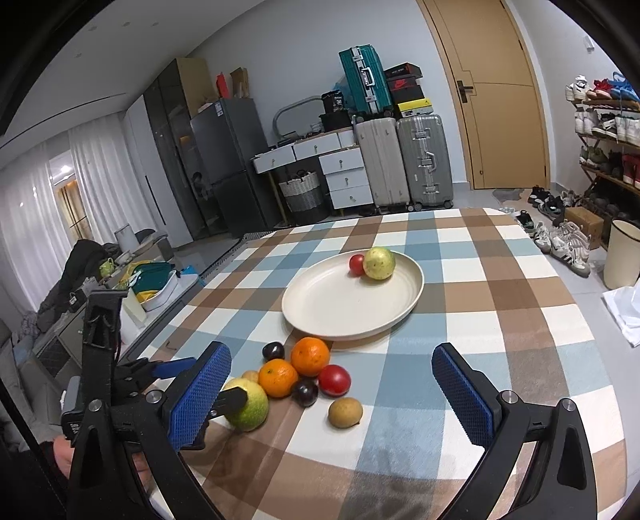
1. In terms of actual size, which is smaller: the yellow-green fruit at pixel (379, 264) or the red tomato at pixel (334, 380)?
The red tomato.
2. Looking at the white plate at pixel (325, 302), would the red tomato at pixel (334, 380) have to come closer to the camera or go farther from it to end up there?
Farther.
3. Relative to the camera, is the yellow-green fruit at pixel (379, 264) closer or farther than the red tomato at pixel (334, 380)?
Farther.
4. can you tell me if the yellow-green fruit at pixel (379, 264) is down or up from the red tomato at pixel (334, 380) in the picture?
Up.
